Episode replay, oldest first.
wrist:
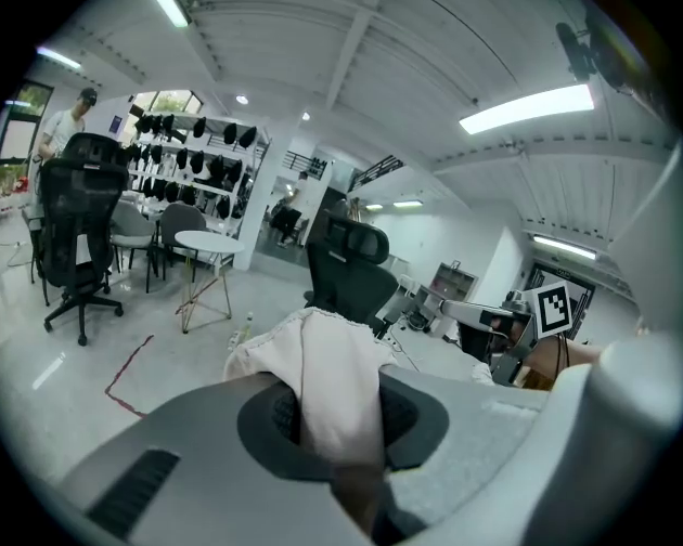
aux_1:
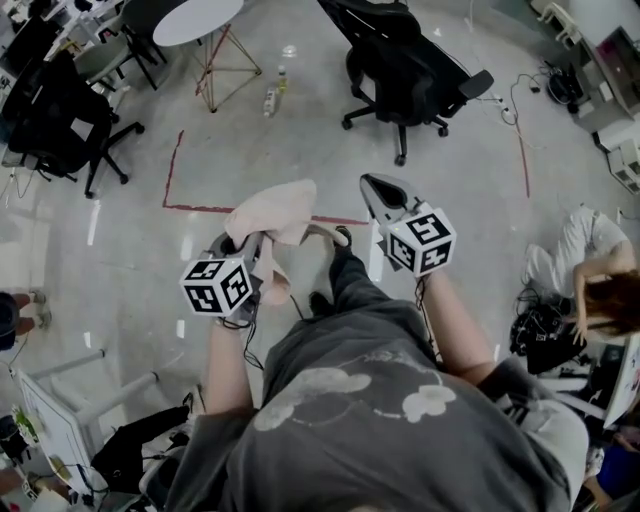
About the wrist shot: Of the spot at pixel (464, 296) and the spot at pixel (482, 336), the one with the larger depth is the spot at pixel (464, 296).
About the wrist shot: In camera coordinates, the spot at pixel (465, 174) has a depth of 223 cm.
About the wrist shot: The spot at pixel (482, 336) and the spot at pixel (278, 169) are 262 cm apart.
